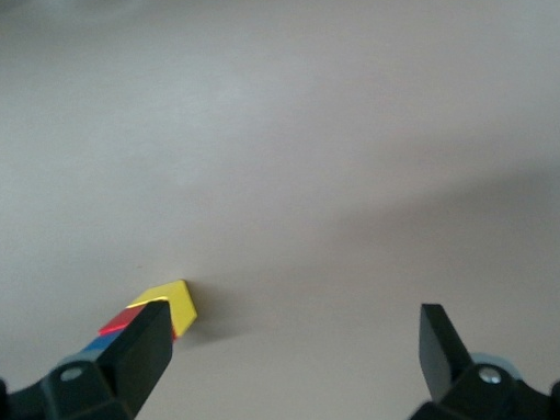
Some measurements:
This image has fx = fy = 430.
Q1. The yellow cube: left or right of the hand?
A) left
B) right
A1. A) left

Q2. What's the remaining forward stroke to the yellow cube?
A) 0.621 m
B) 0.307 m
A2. B) 0.307 m

